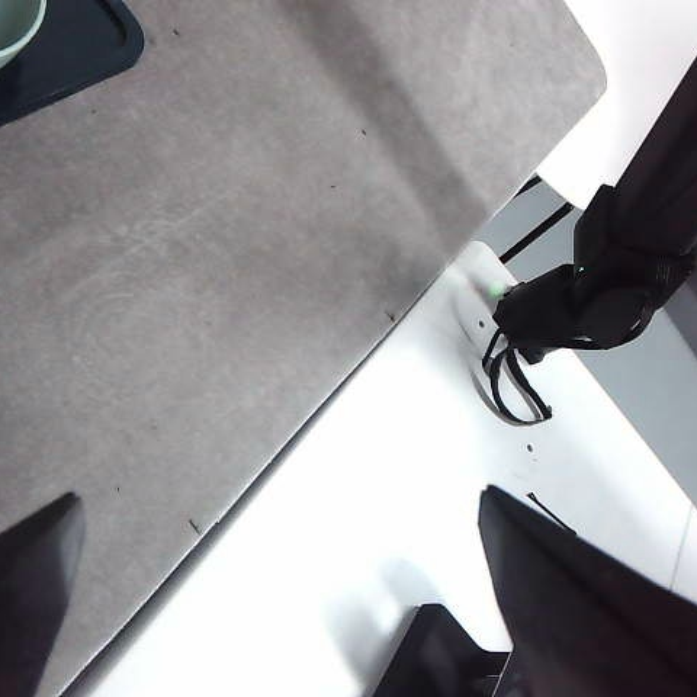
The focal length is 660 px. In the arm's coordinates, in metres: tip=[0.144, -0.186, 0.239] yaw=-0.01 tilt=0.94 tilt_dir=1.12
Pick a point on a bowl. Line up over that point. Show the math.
Bowl: at (0, 28)
Where the gripper would land: (38, 608)
Error right in the picture ≈ -0.073 m
Error up in the picture ≈ 0.289 m
Picture right, in the arm's axes = (cos(yaw), sin(yaw)) = (cos(-0.01), sin(-0.01)) = (1.000, -0.010)
Picture up, in the arm's axes = (-sin(yaw), cos(yaw)) = (0.010, 1.000)
Move = error right × picture right + error up × picture up = -0.073 × (1.000, -0.010) + 0.289 × (0.010, 1.000) = (-0.070, 0.290) m
New position = tip + move = (0.144, -0.186) + (-0.070, 0.290) = (0.074, 0.104) m
Distance to move = √((-0.070)² + 0.290²) = 0.298 m
Already lined up (within 0.02 m)? 0.298 ≥ 0.02, so no
